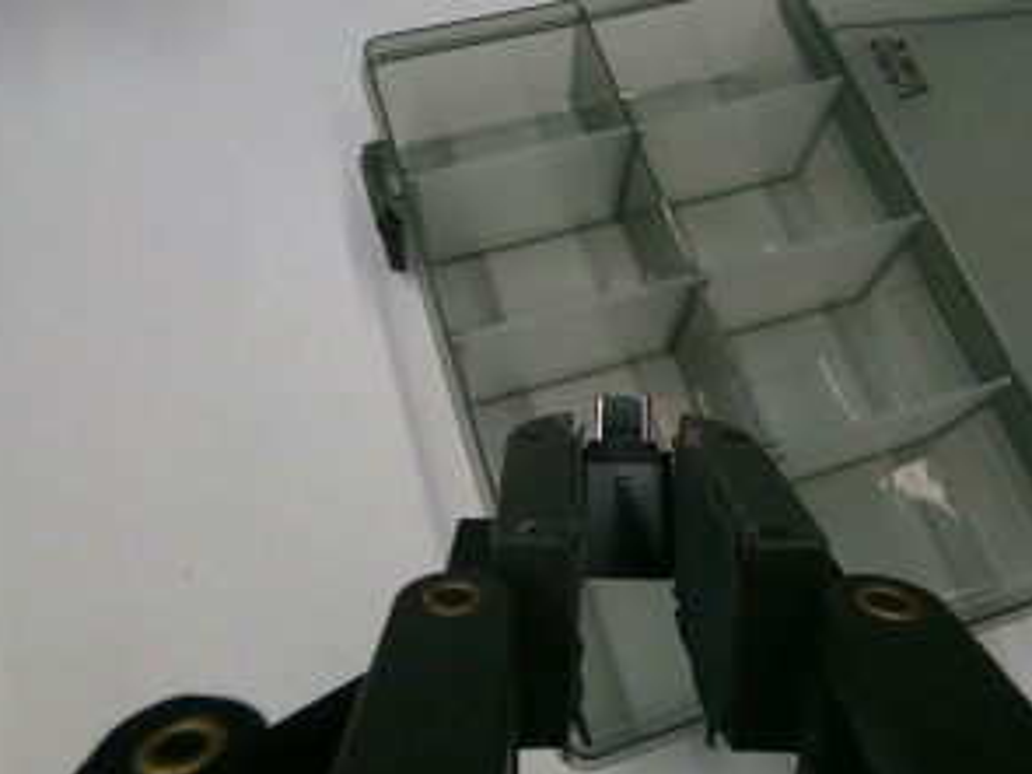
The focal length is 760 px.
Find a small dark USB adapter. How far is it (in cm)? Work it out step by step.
Location: (624, 464)
Opposite edges: (626, 397), (626, 576)
Apparent span = 576 − 397 = 179 px
Physical span ≈ 2.2 cm
Depth = focal length × physical span / apparent span = 760 × 2.2 / 179 = 9.3 cm
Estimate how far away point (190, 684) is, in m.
0.19
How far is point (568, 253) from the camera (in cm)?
23.9
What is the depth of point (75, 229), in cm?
24.0
